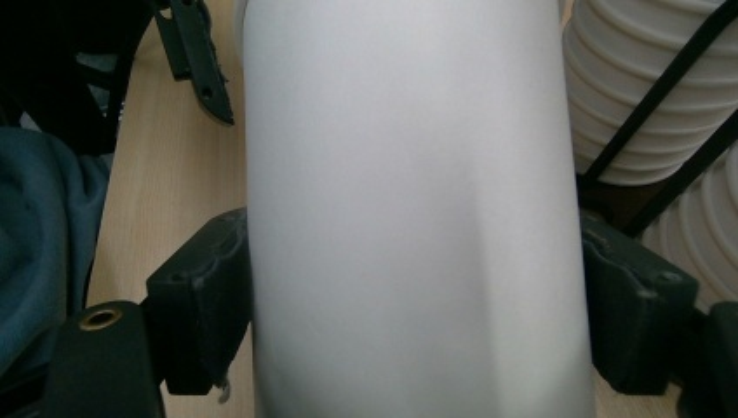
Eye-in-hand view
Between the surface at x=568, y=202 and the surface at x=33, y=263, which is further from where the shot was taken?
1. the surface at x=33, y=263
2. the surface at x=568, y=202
1.
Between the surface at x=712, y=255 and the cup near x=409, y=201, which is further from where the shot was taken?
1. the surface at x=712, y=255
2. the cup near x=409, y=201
1.
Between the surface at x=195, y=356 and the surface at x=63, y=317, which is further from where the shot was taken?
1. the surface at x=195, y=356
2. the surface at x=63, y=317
2.
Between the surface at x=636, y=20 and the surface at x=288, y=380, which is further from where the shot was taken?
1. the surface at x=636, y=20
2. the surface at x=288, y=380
1.
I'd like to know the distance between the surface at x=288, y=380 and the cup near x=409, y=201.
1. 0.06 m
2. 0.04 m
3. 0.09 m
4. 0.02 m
2.
